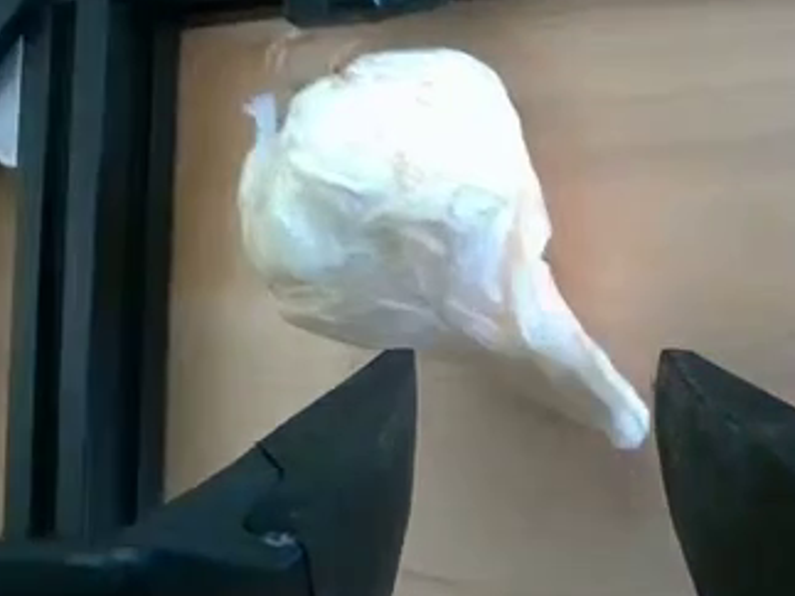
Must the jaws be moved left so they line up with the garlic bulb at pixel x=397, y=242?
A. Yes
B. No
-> A
